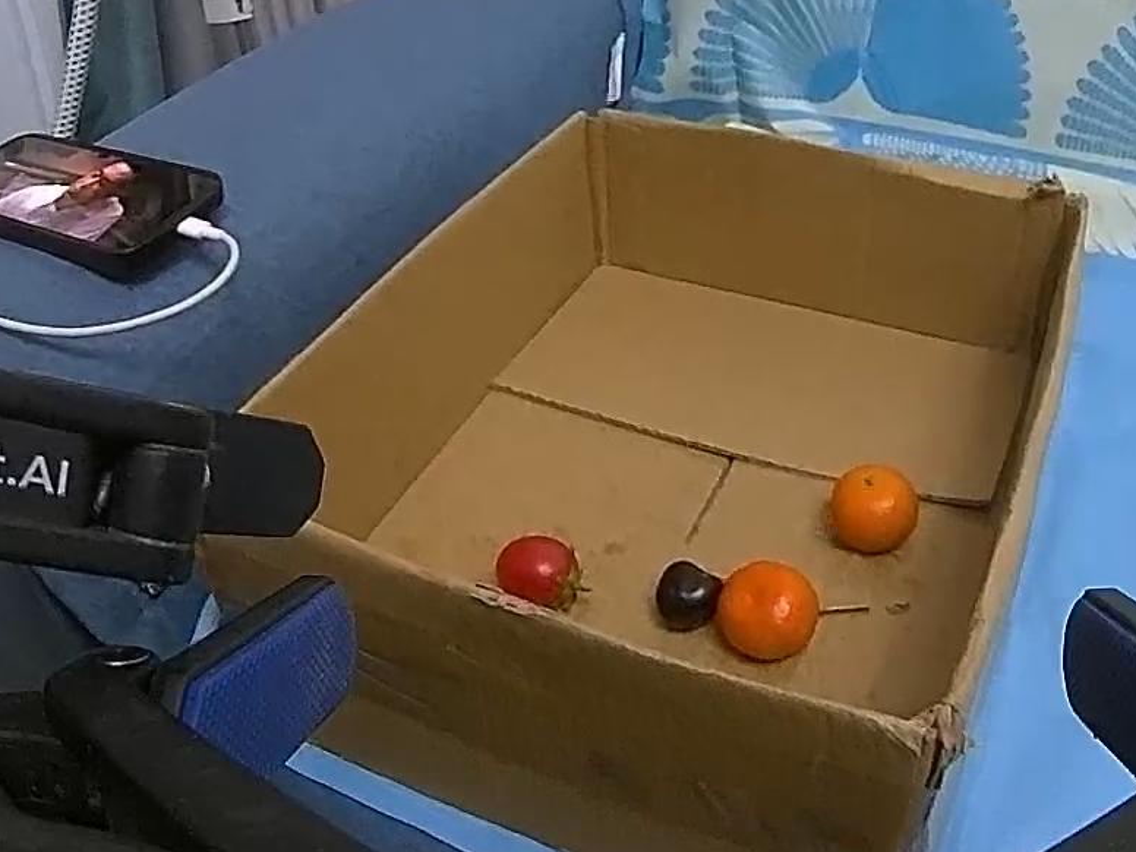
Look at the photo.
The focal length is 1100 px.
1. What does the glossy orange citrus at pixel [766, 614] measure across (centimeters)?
3.8 cm
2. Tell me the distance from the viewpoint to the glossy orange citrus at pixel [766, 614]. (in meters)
0.401 m
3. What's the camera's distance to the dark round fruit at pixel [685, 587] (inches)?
16.6 in
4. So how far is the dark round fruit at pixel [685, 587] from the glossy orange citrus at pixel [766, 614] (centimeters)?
3.8 cm
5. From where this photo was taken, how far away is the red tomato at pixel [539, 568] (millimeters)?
428 mm
